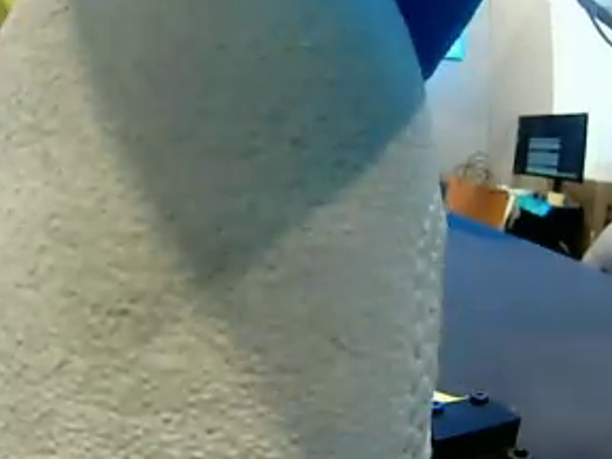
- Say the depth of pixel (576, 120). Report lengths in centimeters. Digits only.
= 205
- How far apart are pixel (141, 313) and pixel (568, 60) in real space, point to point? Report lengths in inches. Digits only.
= 136
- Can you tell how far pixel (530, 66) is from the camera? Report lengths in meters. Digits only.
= 2.57
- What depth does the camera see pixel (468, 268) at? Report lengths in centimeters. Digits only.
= 34
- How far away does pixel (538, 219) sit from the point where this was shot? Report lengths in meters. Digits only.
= 2.15
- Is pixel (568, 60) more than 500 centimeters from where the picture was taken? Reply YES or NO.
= NO
